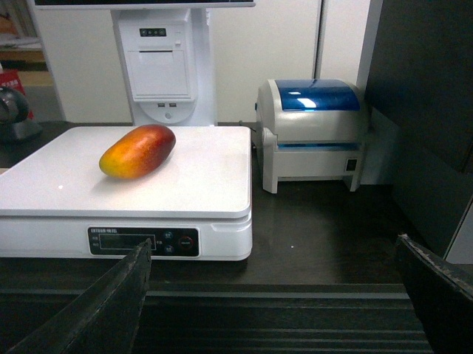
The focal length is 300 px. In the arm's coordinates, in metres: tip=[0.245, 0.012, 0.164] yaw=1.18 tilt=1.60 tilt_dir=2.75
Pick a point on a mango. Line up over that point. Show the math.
Mango: at (138, 151)
Spot straight below the gripper: below the image
Error right in the image ≈ -0.146 m
Error up in the image ≈ 0.275 m
Image right, in the arm's axes = (cos(yaw), sin(yaw)) = (cos(1.18), sin(1.18)) = (0.381, 0.925)
Image up, in the arm's axes = (-sin(yaw), cos(yaw)) = (-0.925, 0.381)
Move = error right × image right + error up × image up = -0.146 × (0.381, 0.925) + 0.275 × (-0.925, 0.381) = (-0.310, -0.030) m
Target = tip + move = (0.245, 0.012) + (-0.310, -0.030) = (-0.065, -0.018) m
Length of the move = √((-0.310)² + (-0.030)²) = 0.311 m
Lined up before the move (within 0.02 m)? 0.311 ≥ 0.02, so no
